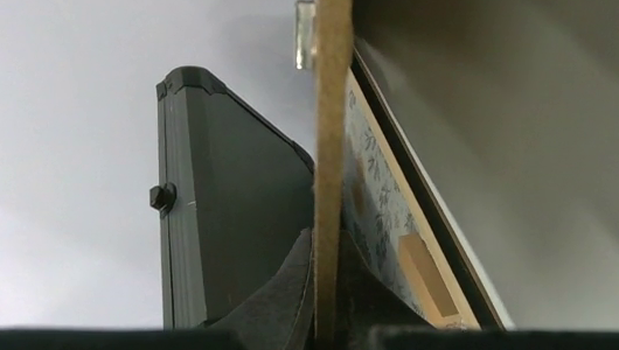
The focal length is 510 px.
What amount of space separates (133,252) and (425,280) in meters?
0.561

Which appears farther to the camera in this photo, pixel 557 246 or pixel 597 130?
pixel 557 246

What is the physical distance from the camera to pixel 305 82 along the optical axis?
64.1 cm

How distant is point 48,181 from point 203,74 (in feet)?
1.008

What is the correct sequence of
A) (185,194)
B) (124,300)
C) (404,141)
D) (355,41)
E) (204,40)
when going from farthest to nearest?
(124,300), (204,40), (355,41), (185,194), (404,141)

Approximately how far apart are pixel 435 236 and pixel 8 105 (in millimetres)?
508

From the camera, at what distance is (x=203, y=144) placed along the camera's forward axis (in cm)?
41.3

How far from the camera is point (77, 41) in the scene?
1.775 feet

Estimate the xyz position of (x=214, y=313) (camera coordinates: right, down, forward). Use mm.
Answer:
(-57, 83, 305)

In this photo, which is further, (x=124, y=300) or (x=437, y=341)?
(x=124, y=300)

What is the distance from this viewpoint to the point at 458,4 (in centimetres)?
25.9

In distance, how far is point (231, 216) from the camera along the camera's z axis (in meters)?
0.379

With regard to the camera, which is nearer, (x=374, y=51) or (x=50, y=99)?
(x=374, y=51)

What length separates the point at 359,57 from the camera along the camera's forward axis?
0.418 meters

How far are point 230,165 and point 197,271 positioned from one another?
0.123 metres

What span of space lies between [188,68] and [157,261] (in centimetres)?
41.7

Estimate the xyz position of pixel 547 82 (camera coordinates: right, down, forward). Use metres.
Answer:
(0.095, -0.037, 0.198)

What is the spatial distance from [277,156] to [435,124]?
243 millimetres

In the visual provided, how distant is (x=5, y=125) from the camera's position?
58.7cm

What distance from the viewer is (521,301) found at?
241mm

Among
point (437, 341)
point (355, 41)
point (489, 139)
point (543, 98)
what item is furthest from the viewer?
point (355, 41)

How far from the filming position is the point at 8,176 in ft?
2.081

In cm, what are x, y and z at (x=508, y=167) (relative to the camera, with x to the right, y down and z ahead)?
(9.4, -0.4, 23.5)
